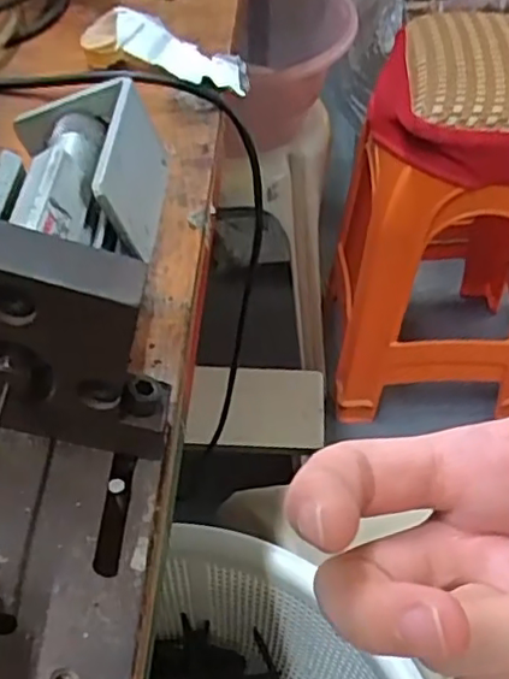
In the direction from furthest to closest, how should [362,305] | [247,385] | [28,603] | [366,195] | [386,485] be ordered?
[366,195] > [362,305] > [247,385] > [28,603] > [386,485]

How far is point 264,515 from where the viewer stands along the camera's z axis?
20.26 inches

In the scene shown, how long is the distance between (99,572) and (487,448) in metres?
0.13

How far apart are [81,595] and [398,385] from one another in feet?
3.33

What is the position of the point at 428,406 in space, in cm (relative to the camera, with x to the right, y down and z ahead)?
(30.3, 12.1, 122.5)

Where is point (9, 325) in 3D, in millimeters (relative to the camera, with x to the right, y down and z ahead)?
(-72, -2, 216)

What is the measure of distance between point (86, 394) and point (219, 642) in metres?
0.33

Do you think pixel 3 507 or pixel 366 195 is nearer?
pixel 3 507

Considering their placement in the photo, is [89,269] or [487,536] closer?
[487,536]

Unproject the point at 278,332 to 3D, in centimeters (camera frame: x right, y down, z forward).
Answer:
(5.7, -0.2, 166.9)

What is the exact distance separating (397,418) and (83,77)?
2.849 feet

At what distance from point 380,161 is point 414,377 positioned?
34.0 centimetres

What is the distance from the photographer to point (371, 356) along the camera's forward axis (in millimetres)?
1143

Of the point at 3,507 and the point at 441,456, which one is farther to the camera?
the point at 3,507

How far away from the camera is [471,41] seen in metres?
1.04

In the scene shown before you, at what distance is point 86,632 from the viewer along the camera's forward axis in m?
0.20

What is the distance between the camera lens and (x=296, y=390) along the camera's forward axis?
3.343 feet

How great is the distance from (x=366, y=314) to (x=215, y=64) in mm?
661

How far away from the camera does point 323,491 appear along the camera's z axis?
137 millimetres

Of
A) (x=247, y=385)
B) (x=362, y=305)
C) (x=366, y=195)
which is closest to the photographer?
(x=247, y=385)

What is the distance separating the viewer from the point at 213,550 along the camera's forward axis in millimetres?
449

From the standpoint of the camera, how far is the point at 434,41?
3.402 feet

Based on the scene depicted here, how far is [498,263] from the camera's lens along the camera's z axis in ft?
4.61
